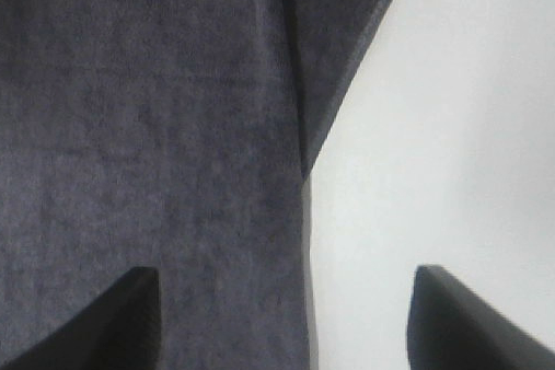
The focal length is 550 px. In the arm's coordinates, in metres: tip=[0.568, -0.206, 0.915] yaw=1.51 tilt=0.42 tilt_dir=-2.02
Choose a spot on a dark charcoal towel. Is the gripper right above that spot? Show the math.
Dark charcoal towel: pixel (155, 70)
Spot straight below the gripper: (408, 158)
Offset right in the picture ≈ -0.155 m
Offset up in the picture ≈ 0.041 m
Picture right, in the arm's axes = (cos(yaw), sin(yaw)) = (cos(1.51), sin(1.51)) = (0.061, 0.998)
Picture up, in the arm's axes = (-sin(yaw), cos(yaw)) = (-0.998, 0.061)
Move = offset right × picture right + offset up × picture up = -0.155 × (0.061, 0.998) + 0.041 × (-0.998, 0.061) = (-0.050, -0.152) m
Goal = tip + move = (0.568, -0.206) + (-0.050, -0.152) = (0.518, -0.358) m
Distance to move = √((-0.050)² + (-0.152)²) = 0.160 m
Lined up (within 0.02 m)? 0.160 ≥ 0.02, so no
